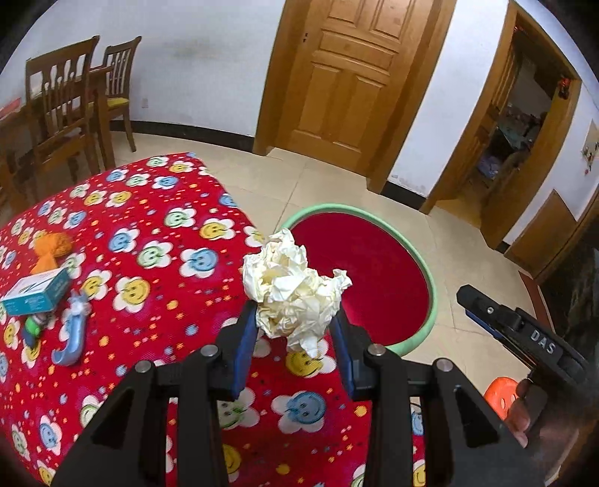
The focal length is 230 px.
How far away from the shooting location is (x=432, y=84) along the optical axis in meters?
0.95

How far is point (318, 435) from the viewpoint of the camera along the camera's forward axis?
12.4 centimetres

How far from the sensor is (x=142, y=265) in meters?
0.19

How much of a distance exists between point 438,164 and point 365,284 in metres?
1.38

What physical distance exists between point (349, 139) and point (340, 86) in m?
0.42

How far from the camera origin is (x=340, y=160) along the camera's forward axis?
1.69m

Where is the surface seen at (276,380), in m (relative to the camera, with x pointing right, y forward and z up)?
(-0.015, 0.150, -0.098)

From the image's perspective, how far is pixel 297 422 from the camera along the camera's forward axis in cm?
12.9

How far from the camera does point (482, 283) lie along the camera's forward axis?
119.8cm

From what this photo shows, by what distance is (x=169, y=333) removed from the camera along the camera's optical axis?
15.3cm

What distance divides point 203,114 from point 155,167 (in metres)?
1.51

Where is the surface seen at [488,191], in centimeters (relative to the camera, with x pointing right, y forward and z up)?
(262.2, 227.8, 76.6)

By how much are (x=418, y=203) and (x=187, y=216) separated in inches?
66.77

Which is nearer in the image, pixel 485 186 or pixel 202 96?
pixel 202 96

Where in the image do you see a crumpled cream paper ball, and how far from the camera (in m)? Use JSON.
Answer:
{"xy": [292, 292], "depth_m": 0.097}

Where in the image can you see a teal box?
(37,292)

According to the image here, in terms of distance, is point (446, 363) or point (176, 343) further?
point (176, 343)

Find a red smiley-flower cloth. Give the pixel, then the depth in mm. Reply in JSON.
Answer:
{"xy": [150, 262], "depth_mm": 191}

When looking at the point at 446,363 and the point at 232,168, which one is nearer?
the point at 446,363

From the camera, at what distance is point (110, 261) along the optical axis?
0.18m

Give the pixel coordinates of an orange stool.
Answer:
(501, 397)

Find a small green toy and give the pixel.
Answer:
(33, 325)
